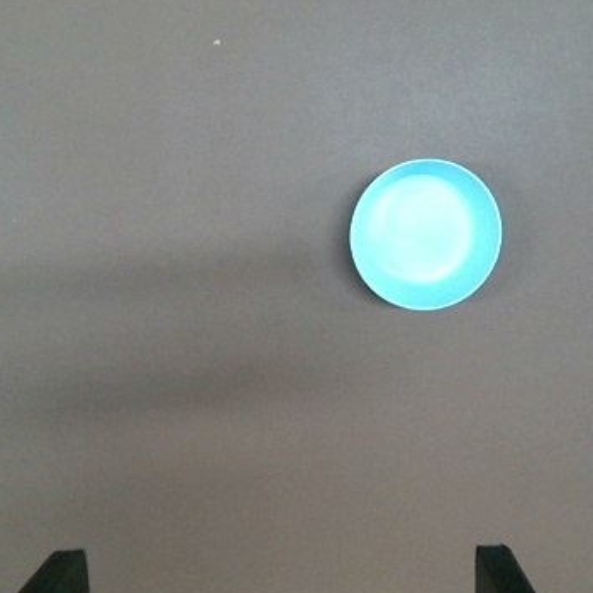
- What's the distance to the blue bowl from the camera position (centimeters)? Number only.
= 55.3
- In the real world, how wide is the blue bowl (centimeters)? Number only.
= 12.2
